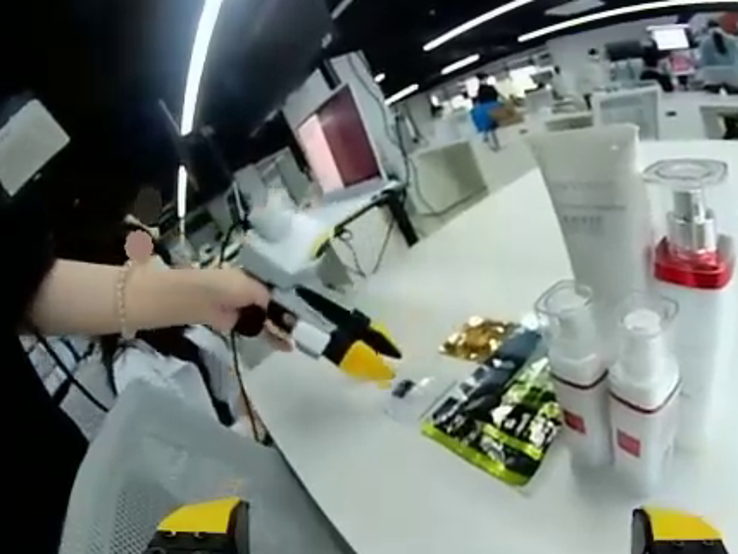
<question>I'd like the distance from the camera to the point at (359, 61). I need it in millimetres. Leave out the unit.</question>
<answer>4353</answer>
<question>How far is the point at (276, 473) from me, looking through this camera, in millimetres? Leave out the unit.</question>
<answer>314</answer>
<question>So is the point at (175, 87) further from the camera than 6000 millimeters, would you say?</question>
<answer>No.</answer>
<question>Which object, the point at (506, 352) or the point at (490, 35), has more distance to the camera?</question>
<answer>point at (490, 35)</answer>
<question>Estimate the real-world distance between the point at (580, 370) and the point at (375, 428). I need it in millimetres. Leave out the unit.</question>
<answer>219</answer>
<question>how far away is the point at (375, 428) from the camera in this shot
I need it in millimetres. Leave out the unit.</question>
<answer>313</answer>
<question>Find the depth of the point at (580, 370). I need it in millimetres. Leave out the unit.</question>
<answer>141</answer>
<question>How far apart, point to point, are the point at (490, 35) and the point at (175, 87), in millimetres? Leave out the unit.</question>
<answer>4044</answer>
